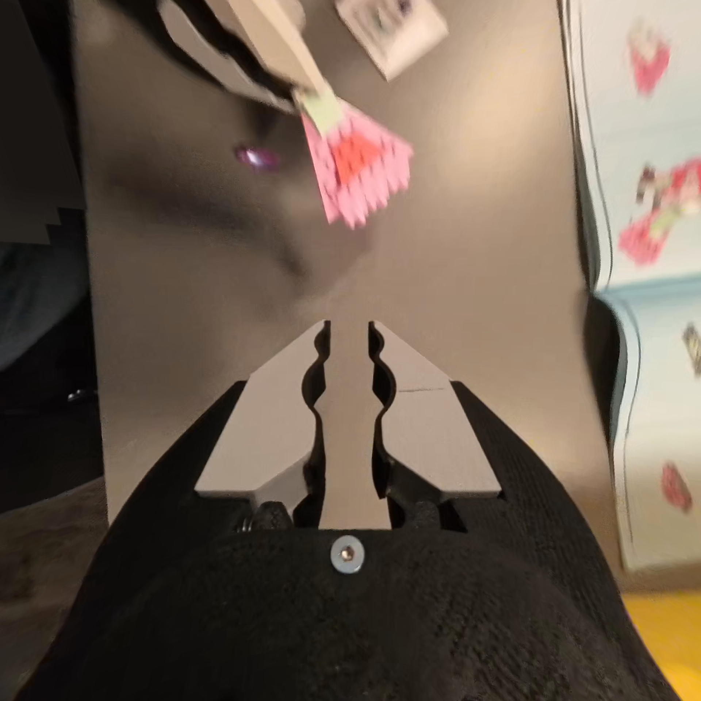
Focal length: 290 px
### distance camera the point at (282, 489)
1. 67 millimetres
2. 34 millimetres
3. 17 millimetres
1

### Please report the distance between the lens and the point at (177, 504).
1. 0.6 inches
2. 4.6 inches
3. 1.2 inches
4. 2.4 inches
4

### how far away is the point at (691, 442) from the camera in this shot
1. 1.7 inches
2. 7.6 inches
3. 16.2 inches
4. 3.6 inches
2

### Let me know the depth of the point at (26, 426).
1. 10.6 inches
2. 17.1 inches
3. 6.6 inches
1

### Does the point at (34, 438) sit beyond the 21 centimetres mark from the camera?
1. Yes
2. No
1

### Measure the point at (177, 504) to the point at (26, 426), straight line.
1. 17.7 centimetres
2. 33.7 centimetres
2

